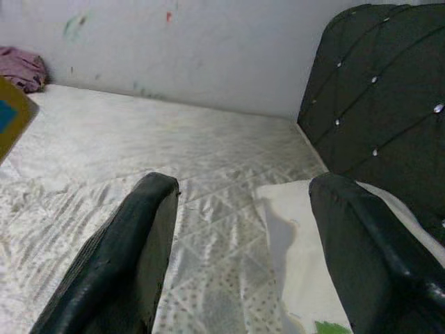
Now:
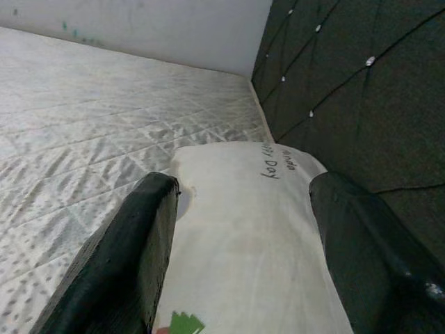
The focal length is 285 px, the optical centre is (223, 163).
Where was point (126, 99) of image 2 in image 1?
[198, 145]
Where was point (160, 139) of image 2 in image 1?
[236, 179]
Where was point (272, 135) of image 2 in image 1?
[330, 172]
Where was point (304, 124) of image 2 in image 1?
[368, 163]
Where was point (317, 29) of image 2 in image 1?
[373, 80]
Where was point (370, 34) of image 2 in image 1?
[434, 86]
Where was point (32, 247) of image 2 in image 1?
hidden
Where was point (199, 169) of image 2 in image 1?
[293, 204]
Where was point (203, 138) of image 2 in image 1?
[271, 178]
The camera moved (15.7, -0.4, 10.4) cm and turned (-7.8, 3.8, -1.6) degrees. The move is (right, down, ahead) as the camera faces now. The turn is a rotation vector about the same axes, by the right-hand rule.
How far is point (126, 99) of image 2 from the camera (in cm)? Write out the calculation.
Match in image 1: (198, 145)
Lens distortion: small
With the camera's turn undone = (198, 145) rotated by (7.8, -3.8, 1.6) degrees = (179, 104)
Parallax in x = 179 − 126 = 53 px
Pixels from centre = 179 − 223 = -44 px
Depth = (focal length × move right − pixels from centre × move ahead) / parallax = (285 × 15.7 − (-44) × 10.4) / 53 = (4474.5 − (-457.6)) / 53 = 4932.1 / 53 = 93.1 cm
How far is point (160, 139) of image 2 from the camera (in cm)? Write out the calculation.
Match in image 1: (236, 179)
Lens distortion: small
With the camera's turn undone = (236, 179) rotated by (7.8, -3.8, 1.6) degrees = (217, 140)
Parallax in x = 217 − 160 = 57 px
Pixels from centre = 217 − 223 = -6 px
Depth = (focal length × move right − pixels from centre × move ahead) / parallax = (285 × 15.7 − (-6) × 10.4) / 57 = (4474.5 − (-62.4)) / 57 = 4536.9 / 57 = 79.6 cm
